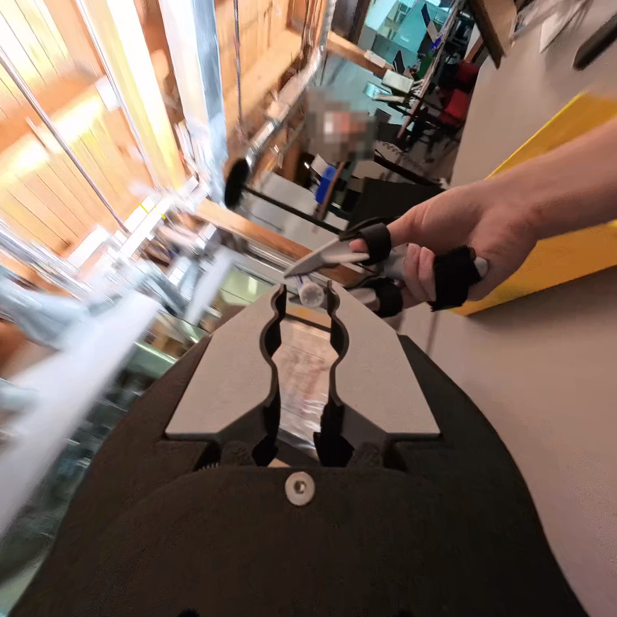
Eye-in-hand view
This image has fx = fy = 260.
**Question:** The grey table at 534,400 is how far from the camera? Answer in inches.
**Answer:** 12.4 in

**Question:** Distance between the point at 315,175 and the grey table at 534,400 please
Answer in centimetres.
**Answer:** 260.5 cm

